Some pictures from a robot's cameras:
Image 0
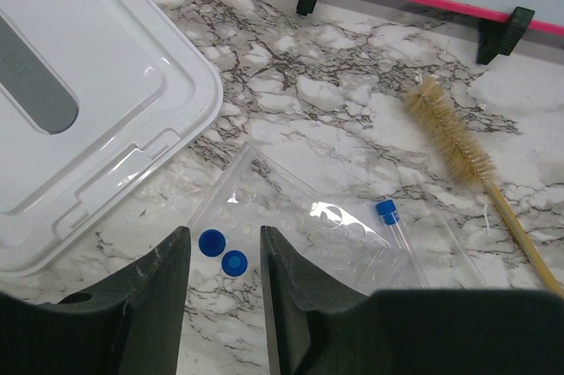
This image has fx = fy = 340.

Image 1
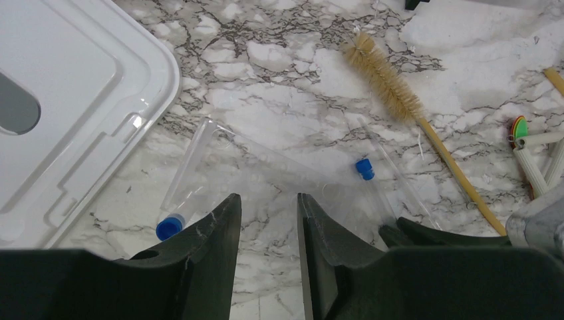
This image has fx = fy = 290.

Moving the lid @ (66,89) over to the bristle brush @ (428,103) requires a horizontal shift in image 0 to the right.
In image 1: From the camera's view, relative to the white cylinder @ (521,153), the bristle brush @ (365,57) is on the left.
